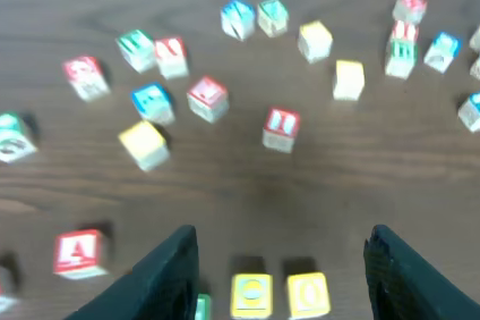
Compared with the fingertips, the yellow cube sits off to the side by 2.2 cm to the left.
In my own camera frame, to point at the yellow cube I have to go down.
The gripper's remaining advance to be level with the yellow cube is 12.3 cm.
